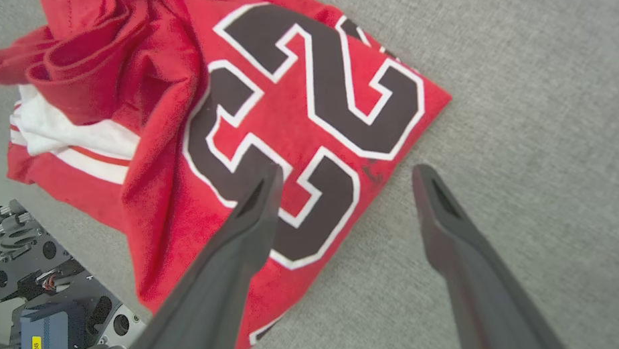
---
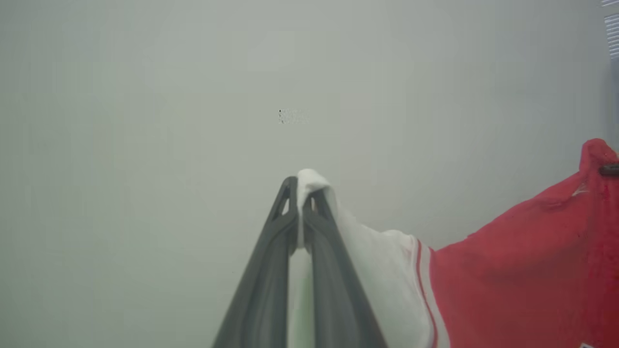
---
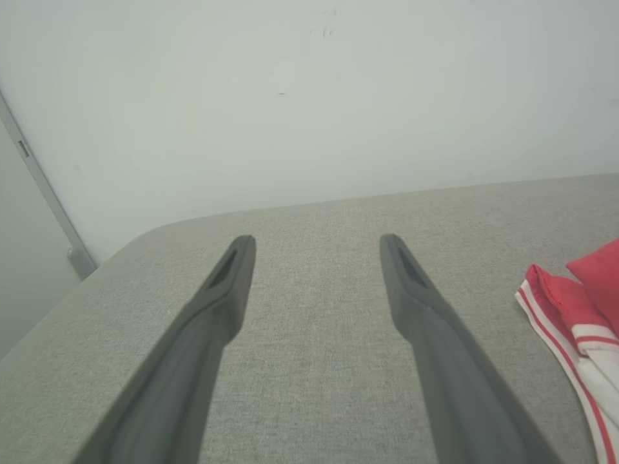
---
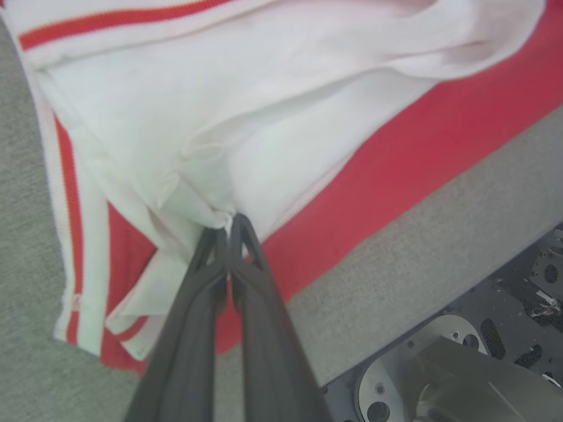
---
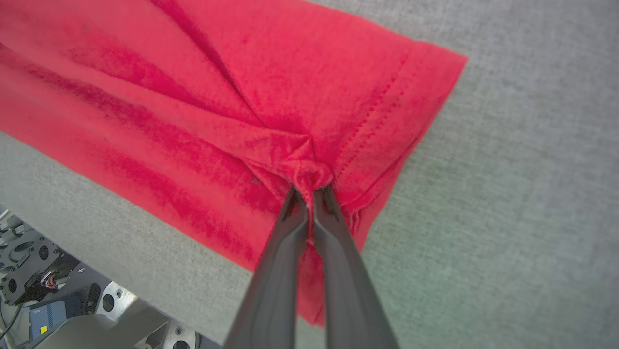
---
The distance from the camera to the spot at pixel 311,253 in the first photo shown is 12.7 centimetres.
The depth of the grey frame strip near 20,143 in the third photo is 72.9 centimetres.
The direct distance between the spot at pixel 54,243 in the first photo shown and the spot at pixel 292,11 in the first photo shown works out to 52.2 centimetres.
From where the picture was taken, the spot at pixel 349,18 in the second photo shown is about 52.8 centimetres away.
